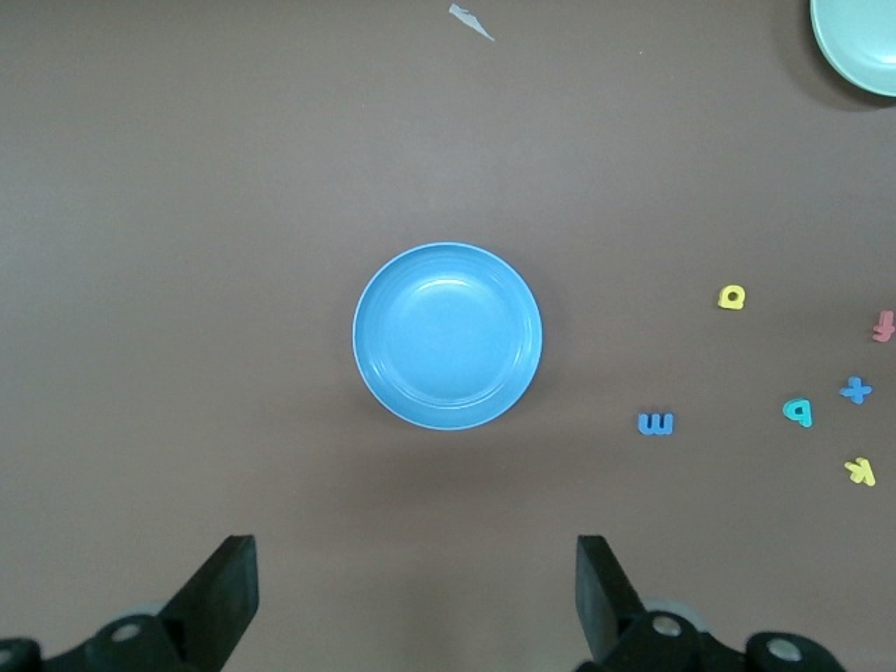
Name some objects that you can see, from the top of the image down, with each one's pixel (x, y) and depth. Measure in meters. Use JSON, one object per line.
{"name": "yellow letter", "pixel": [731, 297], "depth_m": 0.579}
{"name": "blue plate", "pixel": [447, 335], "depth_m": 0.584}
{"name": "blue plus sign", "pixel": [856, 391], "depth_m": 0.586}
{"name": "blue letter", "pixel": [798, 409], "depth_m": 0.591}
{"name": "blue letter", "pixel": [654, 424], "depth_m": 0.595}

